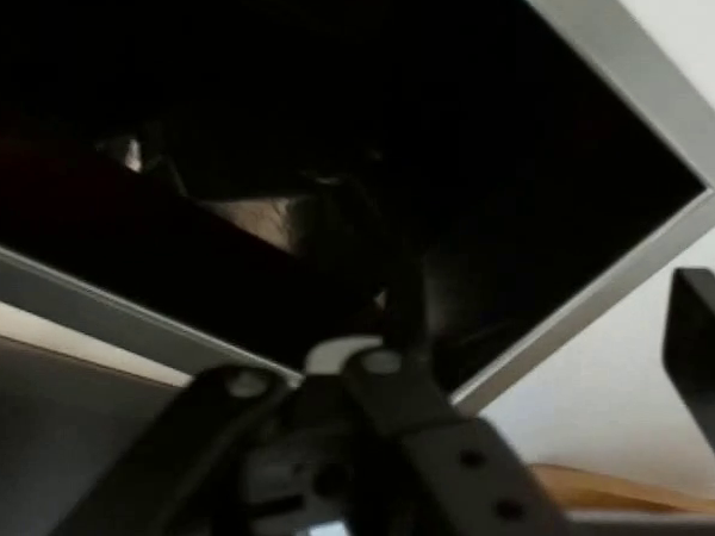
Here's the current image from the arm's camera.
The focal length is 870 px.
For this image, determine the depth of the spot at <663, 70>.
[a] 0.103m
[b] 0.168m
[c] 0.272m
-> c
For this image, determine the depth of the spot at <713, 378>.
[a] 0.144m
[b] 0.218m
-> a
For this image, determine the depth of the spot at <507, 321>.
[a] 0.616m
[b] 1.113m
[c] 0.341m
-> c
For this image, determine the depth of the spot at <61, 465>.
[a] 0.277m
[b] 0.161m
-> a
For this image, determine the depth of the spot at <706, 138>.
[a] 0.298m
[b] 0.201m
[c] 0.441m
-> a
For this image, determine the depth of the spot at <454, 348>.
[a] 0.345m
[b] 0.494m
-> a
